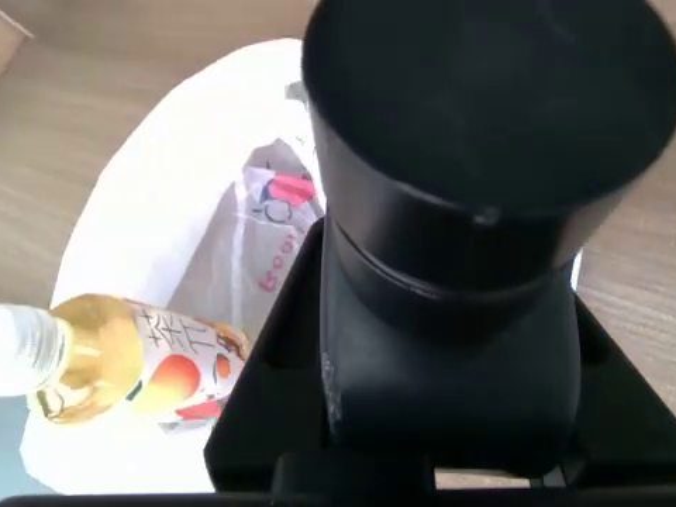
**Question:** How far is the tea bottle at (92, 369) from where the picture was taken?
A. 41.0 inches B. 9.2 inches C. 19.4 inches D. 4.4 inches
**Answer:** B

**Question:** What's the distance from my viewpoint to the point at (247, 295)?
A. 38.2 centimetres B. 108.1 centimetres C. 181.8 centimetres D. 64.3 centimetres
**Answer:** A

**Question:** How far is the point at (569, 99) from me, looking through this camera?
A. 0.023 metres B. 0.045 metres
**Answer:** B

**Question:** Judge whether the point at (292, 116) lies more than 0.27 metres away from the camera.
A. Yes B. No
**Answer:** A

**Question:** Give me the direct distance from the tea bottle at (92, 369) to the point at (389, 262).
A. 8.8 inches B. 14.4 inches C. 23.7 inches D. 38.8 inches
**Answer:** A

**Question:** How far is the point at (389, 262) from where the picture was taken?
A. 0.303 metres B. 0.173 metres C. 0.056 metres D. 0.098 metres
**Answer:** C

